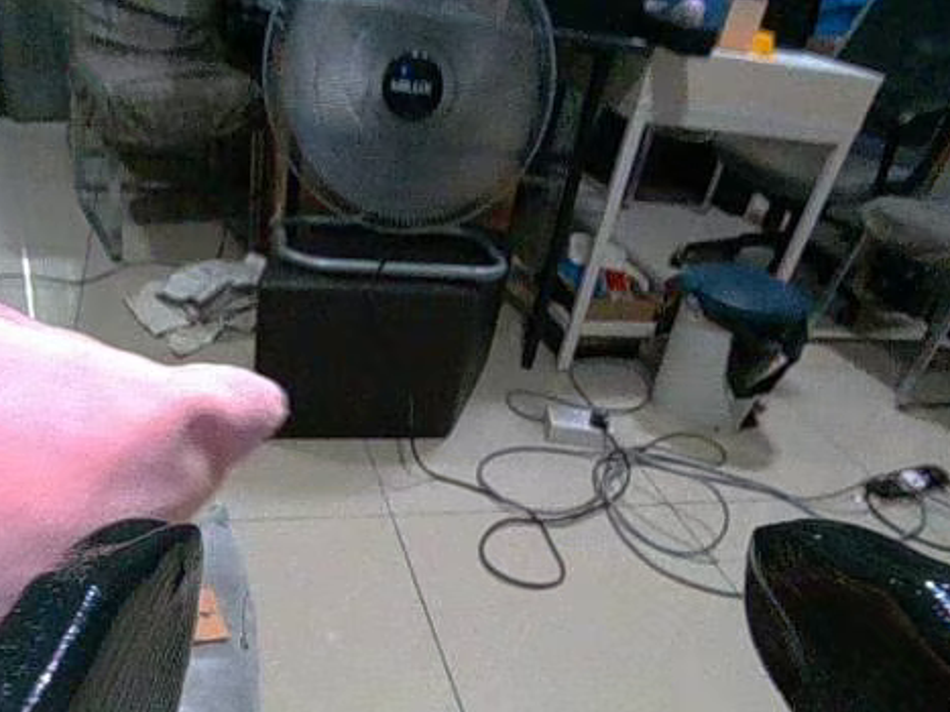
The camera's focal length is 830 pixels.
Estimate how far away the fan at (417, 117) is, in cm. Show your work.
Physical size: about 44.4 cm
Edge pixels: (271, 117), (548, 117)
Apparent size = 548 - 271 = 277 px
Depth = focal length * physical size / apparent size = 830 * 44.4 / 277 = 133.0 cm
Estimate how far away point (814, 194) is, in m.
1.763
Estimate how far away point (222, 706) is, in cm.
64.4
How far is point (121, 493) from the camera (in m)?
0.199
